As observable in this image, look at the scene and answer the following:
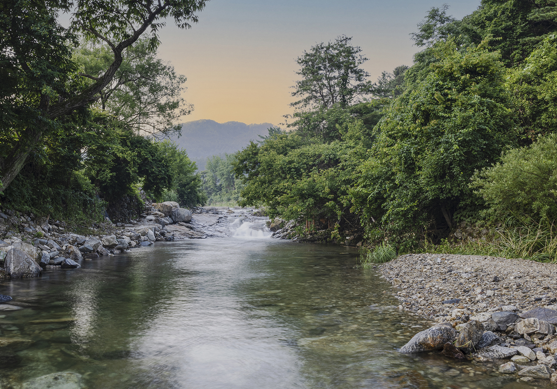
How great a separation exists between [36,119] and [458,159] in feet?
42.7

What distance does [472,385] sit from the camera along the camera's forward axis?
396cm

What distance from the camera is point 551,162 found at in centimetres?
928

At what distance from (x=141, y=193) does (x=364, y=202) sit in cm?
2719

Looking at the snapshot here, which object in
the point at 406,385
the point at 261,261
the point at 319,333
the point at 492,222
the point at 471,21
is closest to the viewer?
the point at 406,385

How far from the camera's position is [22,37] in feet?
30.9

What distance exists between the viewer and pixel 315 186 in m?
20.8

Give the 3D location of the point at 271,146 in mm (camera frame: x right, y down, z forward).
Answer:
(-610, -3673, 26927)

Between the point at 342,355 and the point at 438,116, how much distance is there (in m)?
9.98

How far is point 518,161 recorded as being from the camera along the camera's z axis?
9.59 meters

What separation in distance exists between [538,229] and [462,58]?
6.09 m

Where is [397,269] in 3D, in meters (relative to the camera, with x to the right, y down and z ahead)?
(3.44, 2.19, 10.97)

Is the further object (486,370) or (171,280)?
(171,280)

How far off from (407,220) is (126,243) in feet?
42.5

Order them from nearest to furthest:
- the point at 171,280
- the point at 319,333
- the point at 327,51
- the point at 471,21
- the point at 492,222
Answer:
1. the point at 319,333
2. the point at 171,280
3. the point at 492,222
4. the point at 471,21
5. the point at 327,51

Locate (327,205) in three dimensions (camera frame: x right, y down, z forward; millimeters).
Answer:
(2559, 595, 19426)

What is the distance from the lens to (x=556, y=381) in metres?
3.99

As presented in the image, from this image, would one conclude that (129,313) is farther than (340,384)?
Yes

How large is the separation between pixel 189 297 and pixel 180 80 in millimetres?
23635

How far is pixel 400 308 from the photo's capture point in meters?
6.99

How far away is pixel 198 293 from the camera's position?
8.30m

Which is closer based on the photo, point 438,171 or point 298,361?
point 298,361

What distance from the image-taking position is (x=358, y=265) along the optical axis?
1281cm
